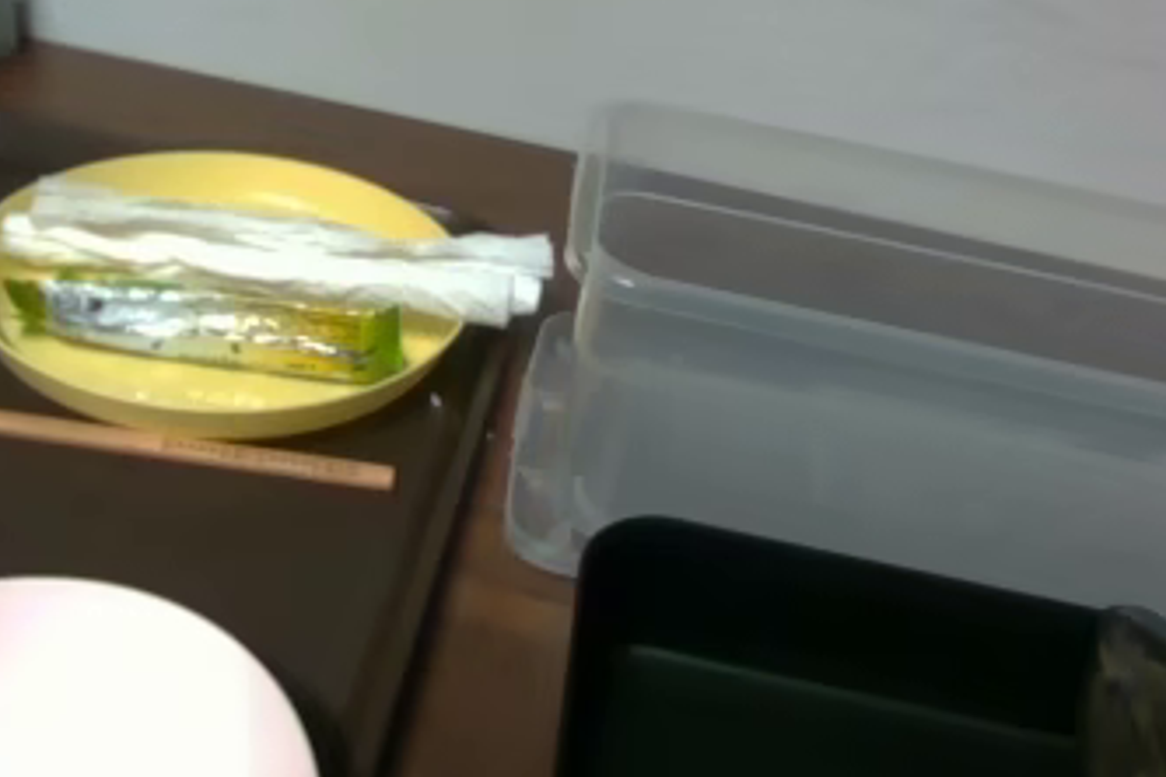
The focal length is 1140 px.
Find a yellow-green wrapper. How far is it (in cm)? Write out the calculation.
Pixel: (176, 323)
Edge pixels: (13, 302), (399, 347)
Apparent size = √((399 - 13)² + (347 - 302)²) = 389 px
Real size ≈ 13.1 cm
Depth = focal length · real size / apparent size = 1140 · 13.1 / 389 = 38.4 cm
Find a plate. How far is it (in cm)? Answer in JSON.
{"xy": [145, 393], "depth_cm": 37.7}
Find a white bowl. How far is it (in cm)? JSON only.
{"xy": [131, 712], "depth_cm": 26.1}
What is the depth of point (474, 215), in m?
0.530
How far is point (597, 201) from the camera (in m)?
0.334
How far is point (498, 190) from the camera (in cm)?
55.7
